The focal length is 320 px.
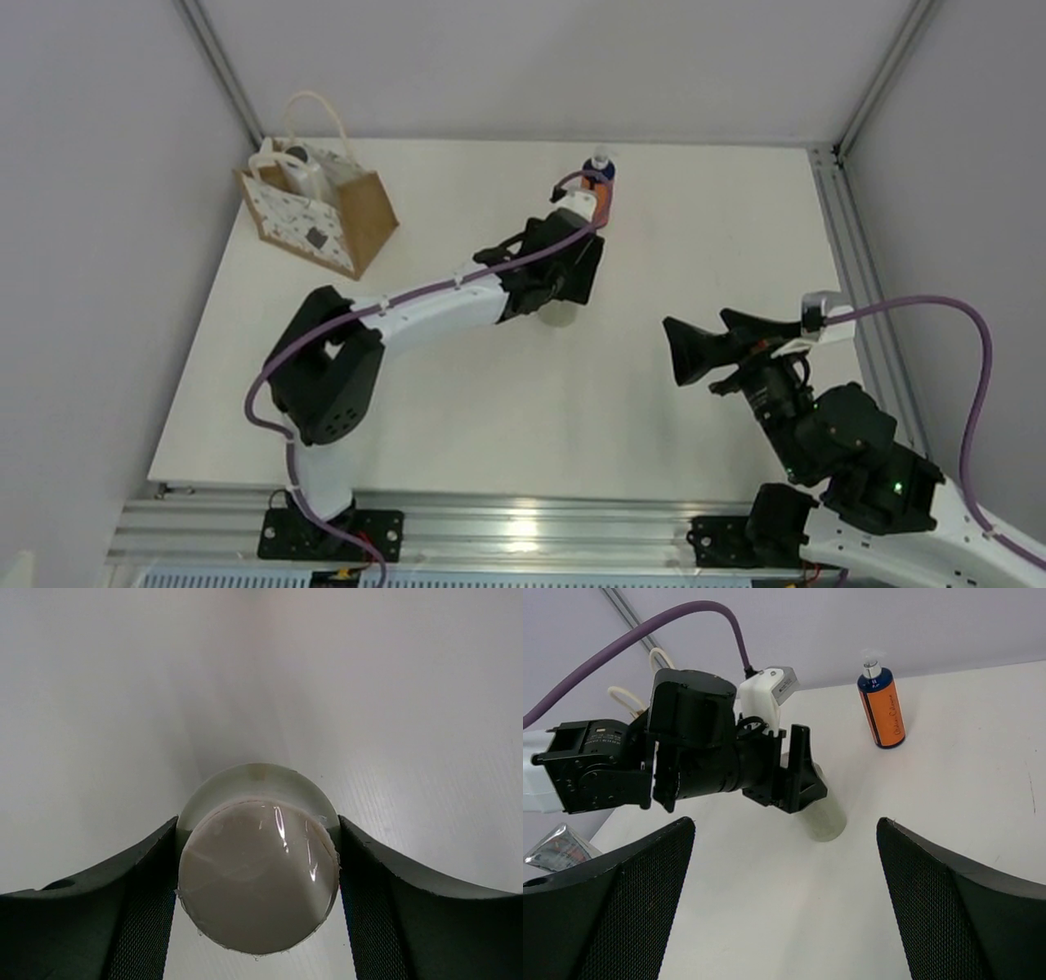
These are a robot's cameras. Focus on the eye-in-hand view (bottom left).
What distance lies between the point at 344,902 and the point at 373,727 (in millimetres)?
157

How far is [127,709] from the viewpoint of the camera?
0.256m

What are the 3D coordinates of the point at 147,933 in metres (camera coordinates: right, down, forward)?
(-0.037, 0.046, 0.100)

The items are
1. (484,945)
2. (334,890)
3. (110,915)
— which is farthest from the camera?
(334,890)

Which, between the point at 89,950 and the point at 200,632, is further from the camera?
the point at 200,632

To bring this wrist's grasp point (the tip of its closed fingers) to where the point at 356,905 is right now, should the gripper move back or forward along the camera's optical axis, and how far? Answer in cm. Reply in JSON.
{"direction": "back", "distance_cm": 3.0}

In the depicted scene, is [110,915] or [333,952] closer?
[110,915]

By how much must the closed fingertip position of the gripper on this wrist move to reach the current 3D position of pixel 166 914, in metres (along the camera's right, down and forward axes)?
(-0.035, 0.030, -0.032)

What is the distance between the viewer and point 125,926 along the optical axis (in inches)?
3.31

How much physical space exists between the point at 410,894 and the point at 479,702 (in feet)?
0.788

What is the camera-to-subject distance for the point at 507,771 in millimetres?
249

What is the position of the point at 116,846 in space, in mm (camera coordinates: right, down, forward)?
(-119, 48, 256)

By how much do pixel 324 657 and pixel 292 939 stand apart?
0.219 meters

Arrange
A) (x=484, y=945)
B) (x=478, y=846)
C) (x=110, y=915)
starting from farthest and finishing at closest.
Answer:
(x=478, y=846) > (x=110, y=915) > (x=484, y=945)

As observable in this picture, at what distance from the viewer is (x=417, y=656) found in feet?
0.825

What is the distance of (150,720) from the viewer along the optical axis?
0.255 m

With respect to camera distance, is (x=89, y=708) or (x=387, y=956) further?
(x=89, y=708)

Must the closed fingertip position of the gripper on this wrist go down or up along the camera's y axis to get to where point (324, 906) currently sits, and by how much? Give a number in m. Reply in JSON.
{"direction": "down", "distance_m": 0.020}

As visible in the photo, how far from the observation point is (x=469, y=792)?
250 mm

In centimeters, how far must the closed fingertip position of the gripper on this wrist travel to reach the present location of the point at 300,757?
11.5

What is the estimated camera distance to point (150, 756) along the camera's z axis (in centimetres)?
25.5

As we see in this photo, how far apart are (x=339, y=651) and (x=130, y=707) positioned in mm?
173

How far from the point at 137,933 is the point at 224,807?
0.044 m

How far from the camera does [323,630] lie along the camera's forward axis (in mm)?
253

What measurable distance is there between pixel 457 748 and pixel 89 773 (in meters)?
0.295

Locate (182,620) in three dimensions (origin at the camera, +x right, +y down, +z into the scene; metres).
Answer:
(-0.066, -0.134, 0.255)

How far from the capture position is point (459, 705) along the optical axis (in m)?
0.250
